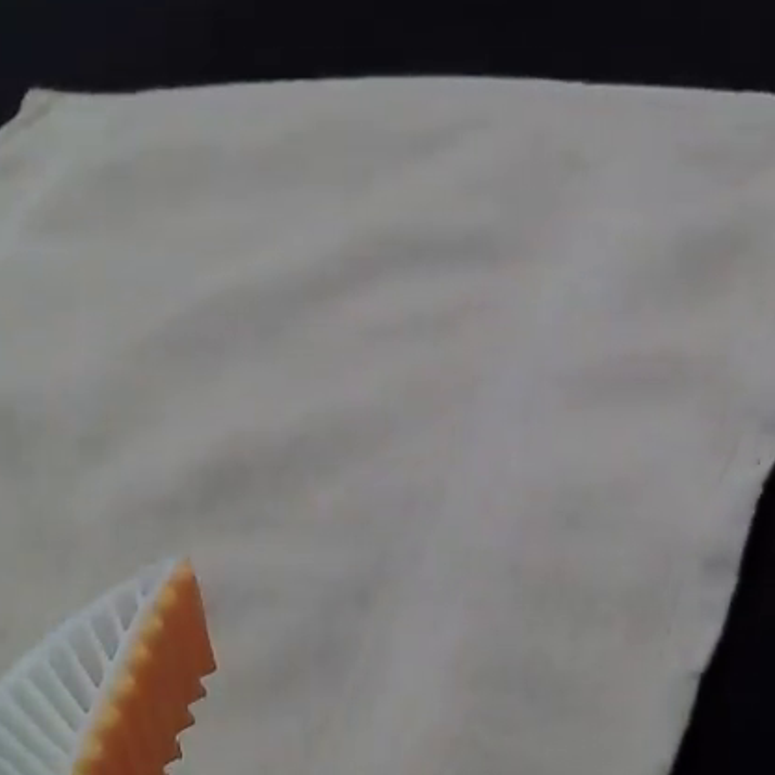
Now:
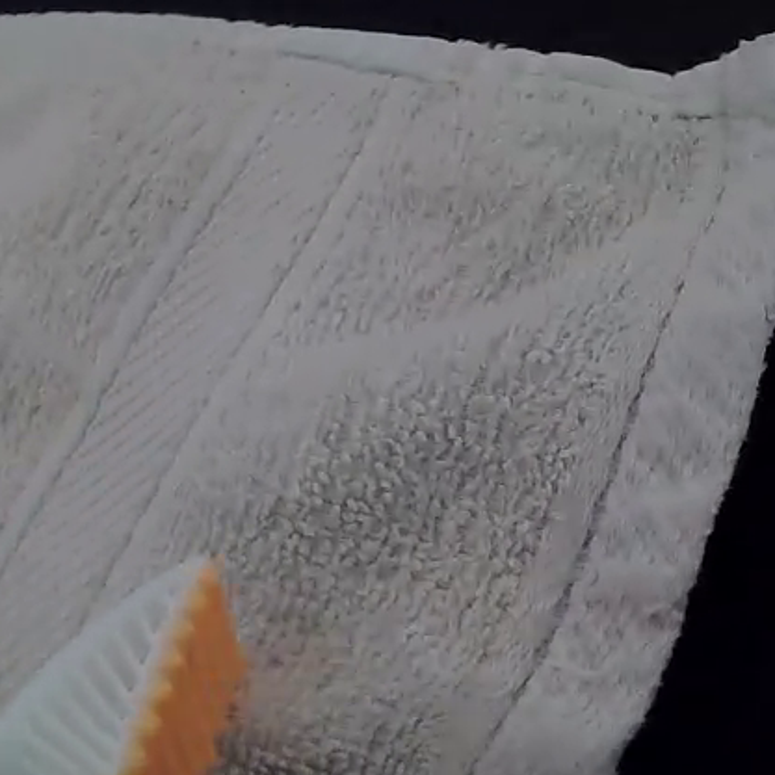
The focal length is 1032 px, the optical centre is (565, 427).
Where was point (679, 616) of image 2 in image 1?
out of view
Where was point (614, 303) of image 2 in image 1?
out of view
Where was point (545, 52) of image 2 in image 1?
[737, 95]
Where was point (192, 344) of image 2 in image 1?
[582, 238]
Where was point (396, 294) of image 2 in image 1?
[686, 207]
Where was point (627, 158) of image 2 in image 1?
out of view
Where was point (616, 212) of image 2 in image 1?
out of view
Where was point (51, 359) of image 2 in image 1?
[496, 252]
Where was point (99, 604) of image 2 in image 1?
[551, 352]
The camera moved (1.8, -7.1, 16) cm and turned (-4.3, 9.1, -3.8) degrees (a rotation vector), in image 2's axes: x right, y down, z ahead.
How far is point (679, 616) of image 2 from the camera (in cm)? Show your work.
Same point in image 1: out of view, so can't triangulate
Depth ≈ 12.1 cm
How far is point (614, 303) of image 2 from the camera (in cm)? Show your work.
Same point in image 1: out of view, so can't triangulate
Depth ≈ 14.2 cm
